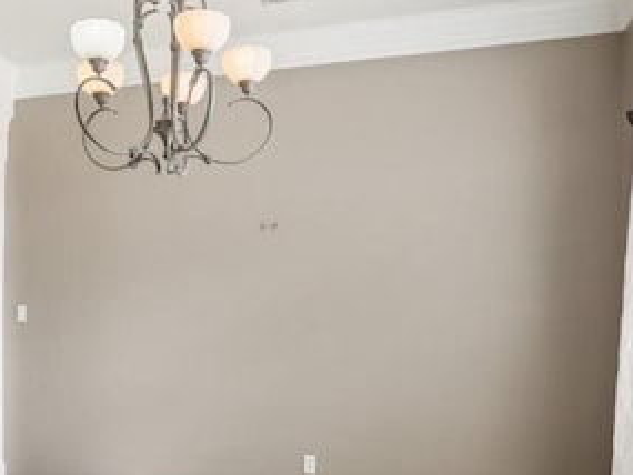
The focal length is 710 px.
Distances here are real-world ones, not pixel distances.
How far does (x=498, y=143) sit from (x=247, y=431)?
207 cm

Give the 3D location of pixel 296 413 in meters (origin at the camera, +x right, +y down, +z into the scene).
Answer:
(-0.12, 1.01, 3.98)

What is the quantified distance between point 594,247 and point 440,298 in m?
0.76

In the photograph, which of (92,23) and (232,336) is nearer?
(92,23)

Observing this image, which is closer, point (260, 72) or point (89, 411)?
point (260, 72)

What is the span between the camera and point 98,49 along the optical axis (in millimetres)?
2268

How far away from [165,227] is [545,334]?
7.15 feet

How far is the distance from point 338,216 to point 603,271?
1345mm

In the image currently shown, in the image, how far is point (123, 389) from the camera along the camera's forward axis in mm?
4174

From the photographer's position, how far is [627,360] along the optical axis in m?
3.02

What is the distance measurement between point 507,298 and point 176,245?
187 cm

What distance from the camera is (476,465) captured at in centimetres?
382

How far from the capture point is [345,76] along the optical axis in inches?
165

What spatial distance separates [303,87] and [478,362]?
1807 mm

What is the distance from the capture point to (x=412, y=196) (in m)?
4.04

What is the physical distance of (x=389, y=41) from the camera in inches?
163

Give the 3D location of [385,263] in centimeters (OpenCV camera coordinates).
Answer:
(35, 15, 401)

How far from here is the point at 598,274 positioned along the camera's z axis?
12.6 ft

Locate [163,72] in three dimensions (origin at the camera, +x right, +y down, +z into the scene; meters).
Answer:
(-0.94, -0.99, 4.33)

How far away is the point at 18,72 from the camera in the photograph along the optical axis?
14.8 ft
